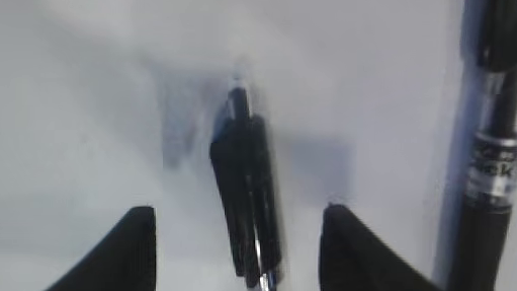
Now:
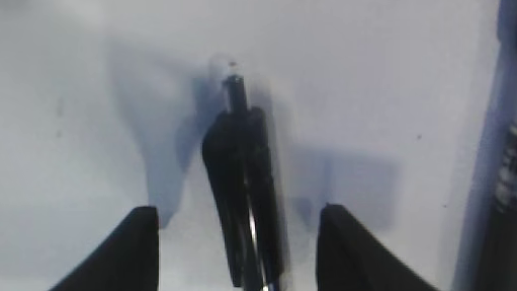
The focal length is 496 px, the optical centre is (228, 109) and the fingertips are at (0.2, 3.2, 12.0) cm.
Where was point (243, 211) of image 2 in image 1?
[246, 207]
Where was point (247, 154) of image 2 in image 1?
[249, 156]
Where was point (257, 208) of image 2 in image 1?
[258, 204]
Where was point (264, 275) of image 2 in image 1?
[264, 263]
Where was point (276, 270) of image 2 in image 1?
[275, 258]
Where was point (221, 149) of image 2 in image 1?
[226, 152]
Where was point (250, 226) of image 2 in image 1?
[252, 220]
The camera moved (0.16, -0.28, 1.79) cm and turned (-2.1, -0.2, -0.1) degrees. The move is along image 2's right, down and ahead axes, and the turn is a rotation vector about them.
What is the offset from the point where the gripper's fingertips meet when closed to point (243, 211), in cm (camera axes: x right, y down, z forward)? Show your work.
Same point in image 1: (246, 207)
Lens distortion: small
With the camera's turn undone = (246, 207) rotated by (2.1, 0.2, 0.1) degrees = (247, 188)
Parallax in y = 188 - 211 = -23 px
Pixels from centre = 188 - 109 = 79 px
Depth = (focal length × move down - pixels from centre × move ahead) / parallax = (496 × (-0.28) - 79 × 1.79) / (-23) = (-138.88 - 141.41) / (-23) = -280.29 / (-23) = 12.2 cm
Right of the camera = (x - centre x) × depth / focal length = (243 - 228) × 12.2 / 496 = 0.4 cm
Down from the camera = (y - centre y) × depth / focal length = (211 - 109) × 12.2 / 496 = 2.5 cm
From the fingertips = (right, down, depth) - fingertips = (0.4, 2.5, 12.2) - (0.2, 3.2, 12.0) = (0.2, -0.7, 0.2) cm
Between the fingers? yes
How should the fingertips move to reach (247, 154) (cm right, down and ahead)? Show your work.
Same point in image 1: (249, 156)
Lens distortion: small
With the camera's turn undone = (249, 156) rotated by (2.1, 0.2, 0.1) degrees = (251, 138)
Parallax in y = 138 - 154 = -16 px
Pixels from centre = 138 - 109 = 29 px
Depth = (focal length × move down - pixels from centre × move ahead) / parallax = (496 × (-0.28) - 29 × 1.79) / (-16) = (-138.88 - 51.91) / (-16) = -190.79 / (-16) = 11.9 cm
Right of the camera = (x - centre x) × depth / focal length = (247 - 228) × 11.9 / 496 = 0.5 cm
Down from the camera = (y - centre y) × depth / focal length = (154 - 109) × 11.9 / 496 = 1.1 cm
From the fingertips = (right, down, depth) - fingertips = (0.5, 1.1, 11.9) - (0.2, 3.2, 12.0) = (0.3, -2.1, -0.1) cm
Between the fingers? no
